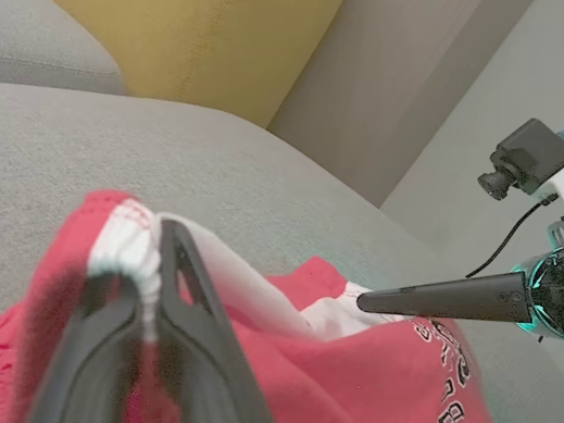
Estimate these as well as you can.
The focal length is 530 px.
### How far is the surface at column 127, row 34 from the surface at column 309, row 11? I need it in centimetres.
28.2

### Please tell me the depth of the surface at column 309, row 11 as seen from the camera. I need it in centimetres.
84.5

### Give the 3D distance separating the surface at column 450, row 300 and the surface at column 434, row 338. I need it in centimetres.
4.4

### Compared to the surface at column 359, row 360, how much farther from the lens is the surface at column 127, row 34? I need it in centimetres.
53.8

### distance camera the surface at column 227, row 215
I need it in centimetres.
37.9

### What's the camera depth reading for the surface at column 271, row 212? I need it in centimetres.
43.3

